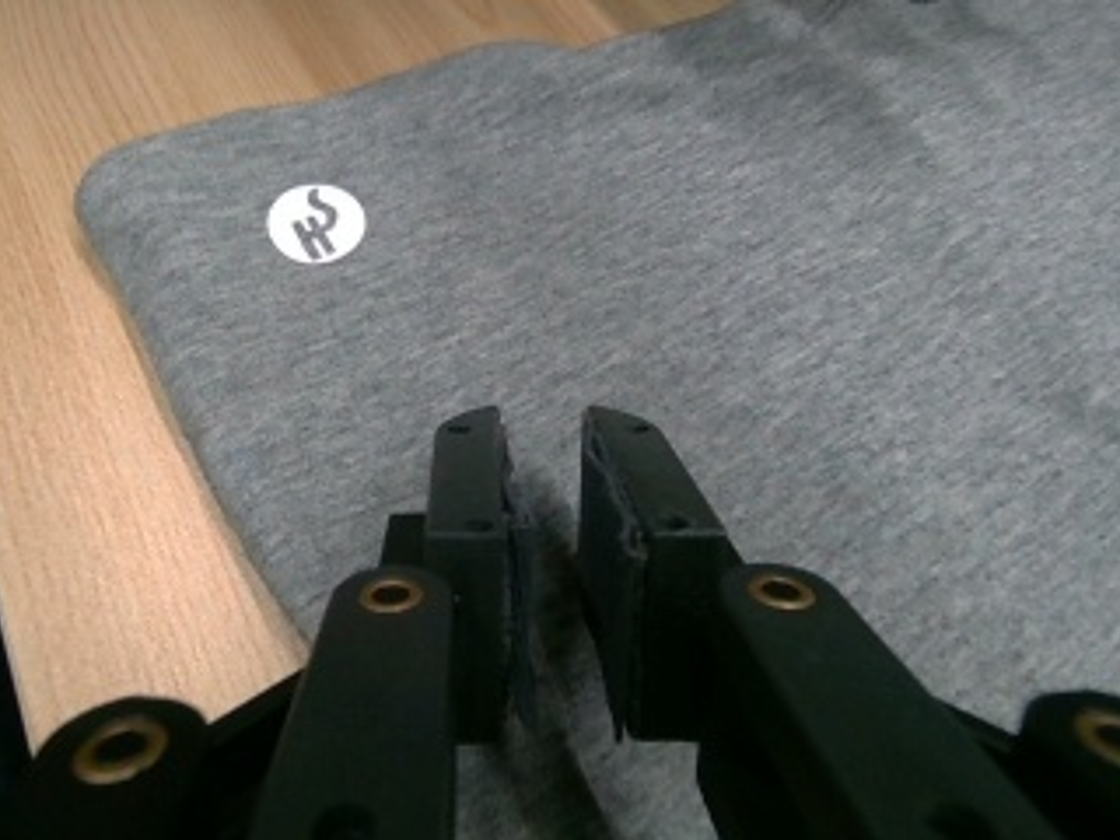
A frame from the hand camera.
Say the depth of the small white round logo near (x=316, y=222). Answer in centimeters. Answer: Roughly 16.0 cm.
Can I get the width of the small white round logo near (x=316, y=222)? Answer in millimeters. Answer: Something like 21 mm.
